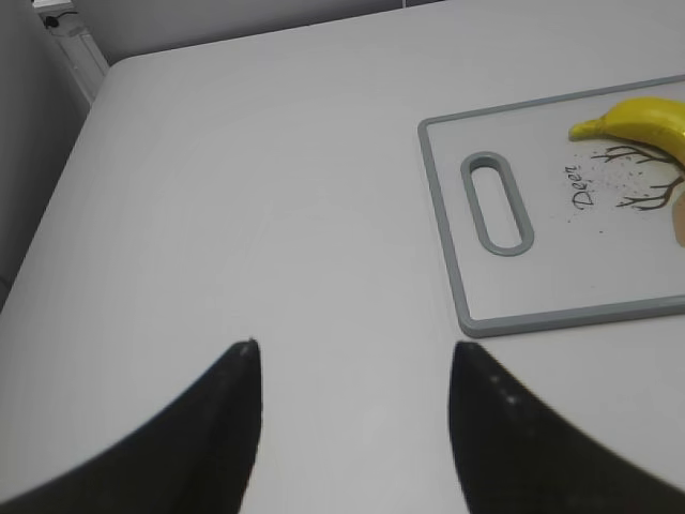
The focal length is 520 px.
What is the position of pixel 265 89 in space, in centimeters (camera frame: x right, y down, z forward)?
(-8.9, -16.9, 58.7)

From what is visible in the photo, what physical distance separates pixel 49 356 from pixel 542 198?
40.4 centimetres

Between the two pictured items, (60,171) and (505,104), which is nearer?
(505,104)

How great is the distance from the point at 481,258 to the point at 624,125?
167mm

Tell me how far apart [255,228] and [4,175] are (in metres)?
0.268

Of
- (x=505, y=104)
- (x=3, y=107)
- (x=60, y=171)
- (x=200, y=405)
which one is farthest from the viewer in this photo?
(x=60, y=171)

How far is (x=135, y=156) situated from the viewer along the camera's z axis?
0.552m

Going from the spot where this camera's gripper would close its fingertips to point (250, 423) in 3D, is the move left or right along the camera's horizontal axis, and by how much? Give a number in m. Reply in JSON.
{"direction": "left", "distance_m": 0.022}

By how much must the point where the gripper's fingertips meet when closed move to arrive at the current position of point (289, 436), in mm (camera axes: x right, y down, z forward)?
(-38, 93, 218)

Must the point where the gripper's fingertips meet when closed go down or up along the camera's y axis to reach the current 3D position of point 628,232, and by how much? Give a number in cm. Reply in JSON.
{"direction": "up", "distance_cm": 3.8}

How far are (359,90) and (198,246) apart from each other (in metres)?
0.239

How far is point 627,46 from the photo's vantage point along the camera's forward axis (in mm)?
522

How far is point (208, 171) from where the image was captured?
51.6cm

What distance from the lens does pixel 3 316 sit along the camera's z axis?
445 millimetres

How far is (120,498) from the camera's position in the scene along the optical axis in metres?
0.063

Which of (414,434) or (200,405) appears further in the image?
(414,434)

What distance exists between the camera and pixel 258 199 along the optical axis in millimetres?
480

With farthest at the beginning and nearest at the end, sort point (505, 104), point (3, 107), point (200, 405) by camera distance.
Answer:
point (3, 107), point (505, 104), point (200, 405)

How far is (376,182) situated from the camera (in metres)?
0.467

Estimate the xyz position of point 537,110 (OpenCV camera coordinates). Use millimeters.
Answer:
(176, -119, 483)

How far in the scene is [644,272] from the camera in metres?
0.363

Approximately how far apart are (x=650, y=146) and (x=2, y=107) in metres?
0.608

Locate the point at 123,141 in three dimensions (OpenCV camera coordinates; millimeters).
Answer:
(-240, -107, 572)

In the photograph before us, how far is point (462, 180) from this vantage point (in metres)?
0.445

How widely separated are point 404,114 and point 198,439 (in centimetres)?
47.3

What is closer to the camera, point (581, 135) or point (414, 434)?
point (414, 434)

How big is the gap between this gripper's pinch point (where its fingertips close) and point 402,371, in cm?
24.2
